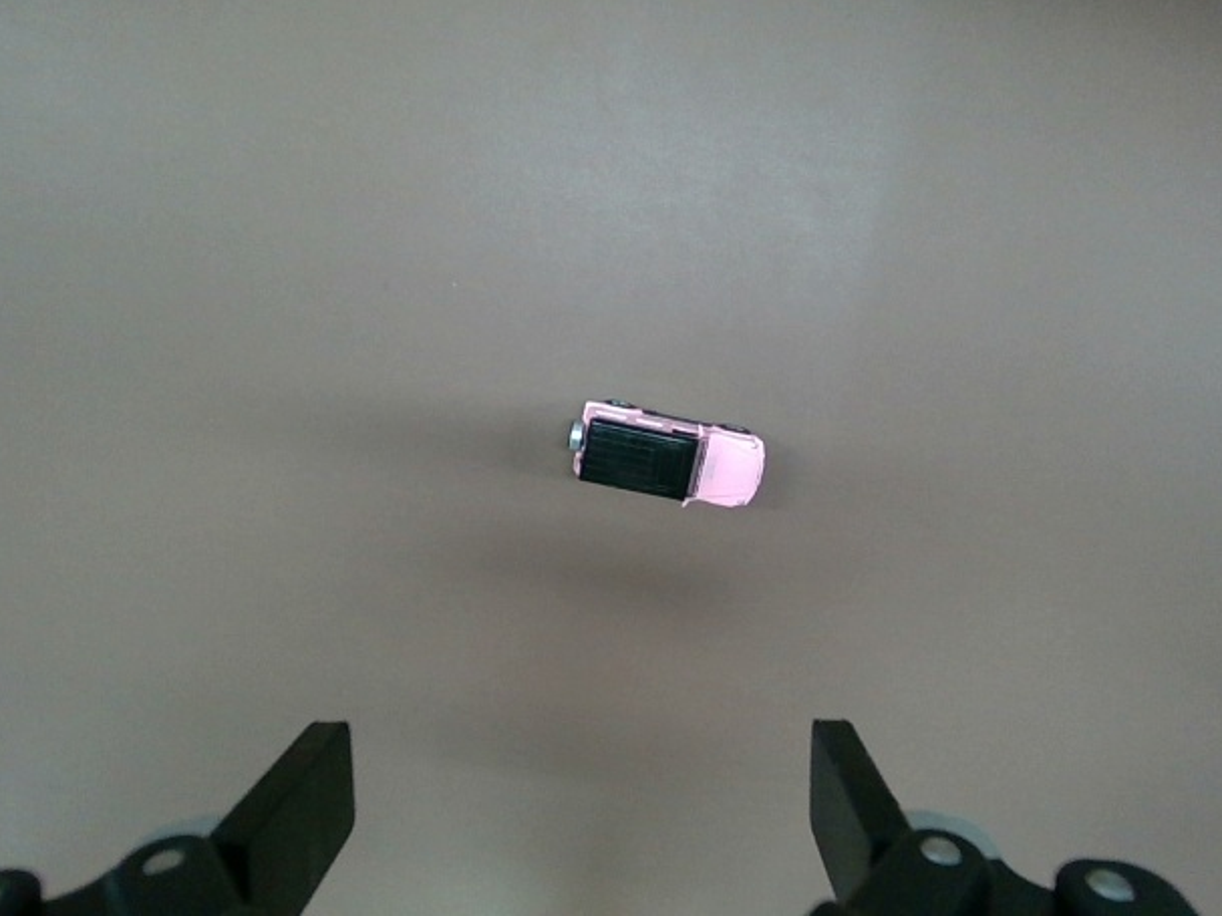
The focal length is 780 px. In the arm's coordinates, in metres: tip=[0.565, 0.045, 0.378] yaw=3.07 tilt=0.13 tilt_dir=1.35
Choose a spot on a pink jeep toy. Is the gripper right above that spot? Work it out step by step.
Pink jeep toy: at (629, 447)
Spot straight below the gripper: (625, 423)
Offset right in the image ≈ 0.002 m
Offset up in the image ≈ -0.015 m
Image right, in the arm's axes = (cos(yaw), sin(yaw)) = (cos(3.07), sin(3.07)) = (-0.997, 0.072)
Image up, in the arm's axes = (-sin(yaw), cos(yaw)) = (-0.072, -0.997)
Move = offset right · image right + offset up · image up = 0.002 · (-0.997, 0.072) + (-0.015) · (-0.072, -0.997) = (-0.001, 0.015) m
Goal = tip + move = (0.565, 0.045) + (-0.001, 0.015) = (0.564, 0.060) m
Length of the move = √((-0.001)² + 0.015²) = 0.015 m
Lined up (within 0.02 m)? 0.015 < 0.02, so yes
